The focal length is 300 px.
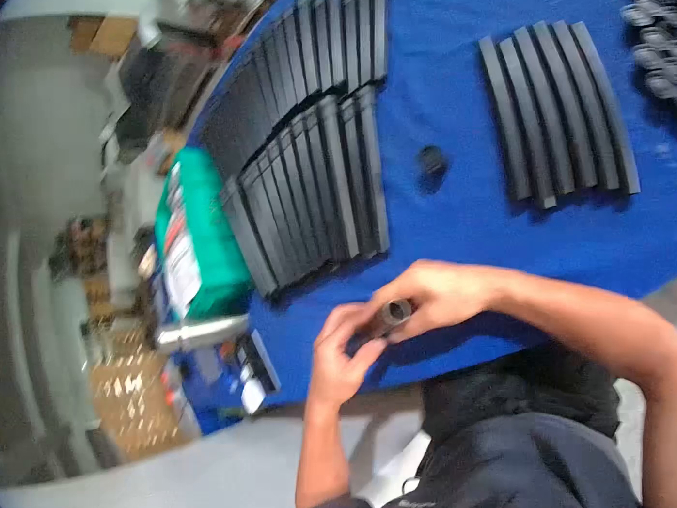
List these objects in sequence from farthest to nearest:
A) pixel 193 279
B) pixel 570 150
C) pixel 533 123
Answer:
pixel 193 279
pixel 533 123
pixel 570 150

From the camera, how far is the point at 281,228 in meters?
0.52

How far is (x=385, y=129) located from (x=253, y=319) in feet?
1.67

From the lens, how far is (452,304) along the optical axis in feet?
0.87

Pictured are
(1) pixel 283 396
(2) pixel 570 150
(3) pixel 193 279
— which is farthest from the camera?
(1) pixel 283 396

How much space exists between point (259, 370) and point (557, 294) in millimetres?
671

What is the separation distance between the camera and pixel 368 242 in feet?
1.39

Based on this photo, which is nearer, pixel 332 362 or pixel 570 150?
pixel 570 150

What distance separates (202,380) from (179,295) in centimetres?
71.6

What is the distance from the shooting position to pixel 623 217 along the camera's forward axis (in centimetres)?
19.1

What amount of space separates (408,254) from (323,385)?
0.20m

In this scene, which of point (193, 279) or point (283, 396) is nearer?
point (193, 279)

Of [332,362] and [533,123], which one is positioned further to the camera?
[332,362]

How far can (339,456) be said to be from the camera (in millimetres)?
353

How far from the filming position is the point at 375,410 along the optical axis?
3.625 feet

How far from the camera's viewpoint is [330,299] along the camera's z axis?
0.50 metres

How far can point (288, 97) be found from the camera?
1.506 ft

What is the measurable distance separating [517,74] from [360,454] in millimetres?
947

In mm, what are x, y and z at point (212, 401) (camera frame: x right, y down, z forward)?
(-628, 689, 1200)

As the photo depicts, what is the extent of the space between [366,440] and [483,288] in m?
0.79

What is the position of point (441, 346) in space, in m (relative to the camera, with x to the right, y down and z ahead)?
(0.142, 0.130, 0.385)

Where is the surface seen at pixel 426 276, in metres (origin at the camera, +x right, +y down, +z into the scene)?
(0.088, 0.023, 0.287)

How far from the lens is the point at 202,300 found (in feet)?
2.08
